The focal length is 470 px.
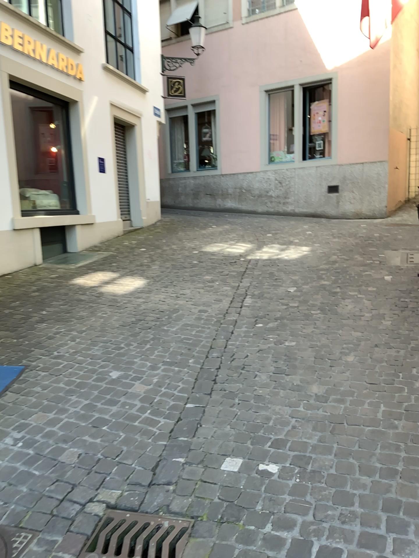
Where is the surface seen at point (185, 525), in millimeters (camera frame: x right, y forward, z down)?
(-101, 1890, 1007)

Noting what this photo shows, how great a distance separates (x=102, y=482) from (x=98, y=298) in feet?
9.81

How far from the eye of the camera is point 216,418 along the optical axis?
2.66 m

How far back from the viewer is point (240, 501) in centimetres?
198

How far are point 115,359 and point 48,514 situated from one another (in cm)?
154

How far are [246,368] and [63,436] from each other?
131cm

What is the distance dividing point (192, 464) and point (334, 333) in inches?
74.6

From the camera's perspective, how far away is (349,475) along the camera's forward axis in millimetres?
2059

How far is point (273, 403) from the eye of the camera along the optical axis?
2.76 m

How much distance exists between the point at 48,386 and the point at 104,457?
3.05ft

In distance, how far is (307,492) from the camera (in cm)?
198

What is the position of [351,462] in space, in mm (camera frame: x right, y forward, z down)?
(649, 2145, 851)

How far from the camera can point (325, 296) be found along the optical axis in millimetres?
4762

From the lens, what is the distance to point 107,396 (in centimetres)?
293

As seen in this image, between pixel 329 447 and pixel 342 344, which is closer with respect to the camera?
pixel 329 447

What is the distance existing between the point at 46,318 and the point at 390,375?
304 cm

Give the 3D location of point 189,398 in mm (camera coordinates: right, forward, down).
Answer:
(-128, 2912, 760)

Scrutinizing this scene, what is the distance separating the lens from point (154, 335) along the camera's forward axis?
396 centimetres

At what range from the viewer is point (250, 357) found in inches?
136
